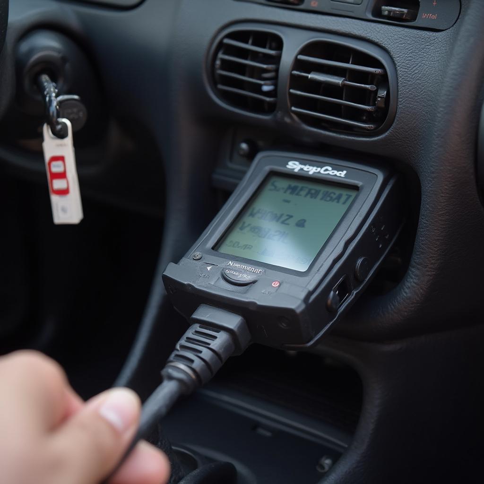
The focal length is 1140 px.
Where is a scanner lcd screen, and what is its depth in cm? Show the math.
Pixel: (287, 221)
Edge pixels: (220, 251), (357, 189)
Span in the image = √((357 − 220)² + (251 − 189)²) = 150 px
Actual span ≈ 10.8 cm
Distance from the camera = focal length × actual span / span in the image = 1140 × 10.8 / 150 = 82.1 cm
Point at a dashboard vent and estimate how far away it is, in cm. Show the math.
Pixel: (339, 88)
Edge pixels: (293, 67), (387, 109)
Span in the image = √((387 − 293)² + (109 − 67)²) = 103 px
Actual span ≈ 7.4 cm
Distance from the camera = focal length × actual span / span in the image = 1140 × 7.4 / 103 = 81.9 cm
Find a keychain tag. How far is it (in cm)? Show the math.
Pixel: (62, 176)
Edge pixels: (58, 120), (68, 222)
Span in the image = √((68 − 58)² + (222 − 120)²) = 102 px
Actual span ≈ 8.1 cm
Distance from the camera = focal length × actual span / span in the image = 1140 × 8.1 / 102 = 90.5 cm
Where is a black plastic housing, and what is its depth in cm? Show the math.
Pixel: (295, 287)
Edge pixels: (184, 316), (401, 198)
Span in the image = √((401 − 184)² + (316 − 198)²) = 247 px
Actual span ≈ 16.7 cm
Distance from the camera = focal length × actual span / span in the image = 1140 × 16.7 / 247 = 77.1 cm
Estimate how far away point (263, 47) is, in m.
0.860
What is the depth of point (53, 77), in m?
0.930
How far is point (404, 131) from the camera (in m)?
0.787
